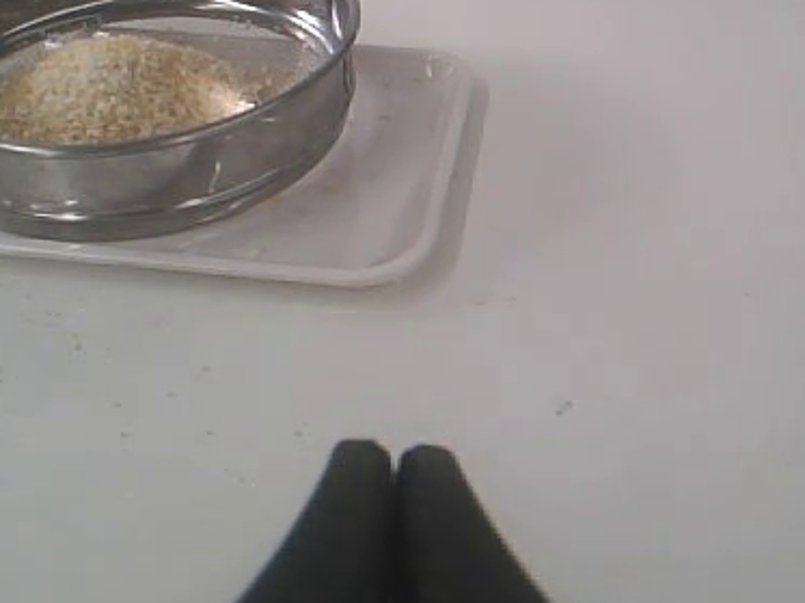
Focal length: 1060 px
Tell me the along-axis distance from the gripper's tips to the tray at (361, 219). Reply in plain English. The remaining forward travel before the fingers are even with the tray is 32.6 cm.
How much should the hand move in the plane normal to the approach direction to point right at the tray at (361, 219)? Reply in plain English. The in-plane displacement from the gripper axis to the tray at (361, 219) amounts to 1.0 cm to the left and 8.2 cm down.
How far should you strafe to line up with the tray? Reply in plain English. The lateral shift required before the jaws line up with the tray is 1.0 cm to the left.
